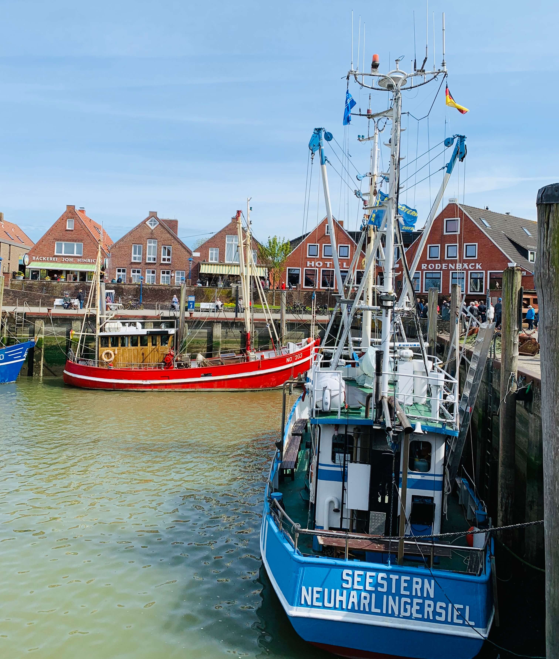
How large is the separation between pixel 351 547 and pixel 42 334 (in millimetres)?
29068

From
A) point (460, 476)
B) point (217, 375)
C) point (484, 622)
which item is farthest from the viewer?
point (217, 375)

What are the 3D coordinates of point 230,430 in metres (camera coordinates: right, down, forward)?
(-1.80, 3.71, 20.02)

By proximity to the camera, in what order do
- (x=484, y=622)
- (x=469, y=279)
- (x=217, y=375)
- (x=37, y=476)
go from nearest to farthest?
1. (x=484, y=622)
2. (x=37, y=476)
3. (x=217, y=375)
4. (x=469, y=279)

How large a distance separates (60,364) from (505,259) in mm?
31627

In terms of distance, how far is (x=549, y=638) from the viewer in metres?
4.16

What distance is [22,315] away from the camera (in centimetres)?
3369

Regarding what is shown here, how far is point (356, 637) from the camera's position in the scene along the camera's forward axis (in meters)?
7.27

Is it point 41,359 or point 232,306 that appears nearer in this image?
point 41,359

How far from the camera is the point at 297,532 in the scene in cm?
770

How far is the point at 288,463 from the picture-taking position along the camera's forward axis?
1133 centimetres

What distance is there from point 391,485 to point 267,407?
16.4 m

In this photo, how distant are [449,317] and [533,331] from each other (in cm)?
420

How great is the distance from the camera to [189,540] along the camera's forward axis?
11047 millimetres

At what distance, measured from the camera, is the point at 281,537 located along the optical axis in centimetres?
830

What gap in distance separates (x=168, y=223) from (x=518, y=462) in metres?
50.8

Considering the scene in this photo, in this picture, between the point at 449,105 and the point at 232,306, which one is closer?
the point at 449,105

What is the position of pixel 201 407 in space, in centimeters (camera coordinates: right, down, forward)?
(-348, 347, 2431)

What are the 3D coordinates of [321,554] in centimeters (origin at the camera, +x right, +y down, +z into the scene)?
(64, 340, 824)

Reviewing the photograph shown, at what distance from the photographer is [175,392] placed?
1088 inches

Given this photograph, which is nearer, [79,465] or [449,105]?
[449,105]

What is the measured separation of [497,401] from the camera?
12.6 meters

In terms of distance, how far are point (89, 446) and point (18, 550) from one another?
7106 millimetres
